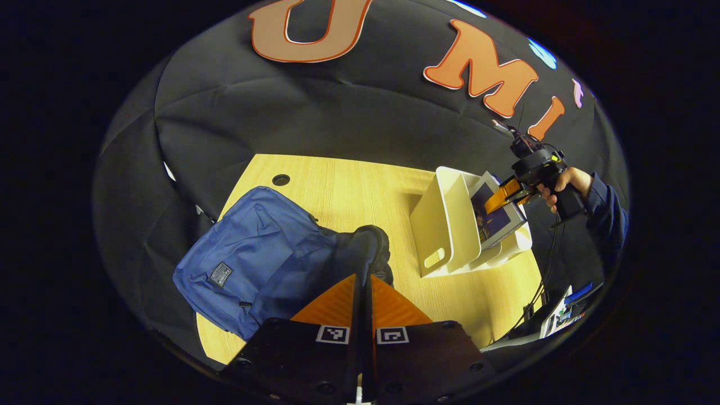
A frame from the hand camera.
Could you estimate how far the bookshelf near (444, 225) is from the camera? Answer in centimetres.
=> It's about 34.0cm away.
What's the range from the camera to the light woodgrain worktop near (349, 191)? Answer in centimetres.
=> Depth: 53.8cm.
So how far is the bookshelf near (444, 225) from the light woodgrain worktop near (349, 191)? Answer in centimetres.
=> Straight line: 30.2cm.
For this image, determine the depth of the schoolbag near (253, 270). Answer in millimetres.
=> I'd estimate 253mm.
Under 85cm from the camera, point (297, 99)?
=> yes
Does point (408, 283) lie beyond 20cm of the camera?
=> yes
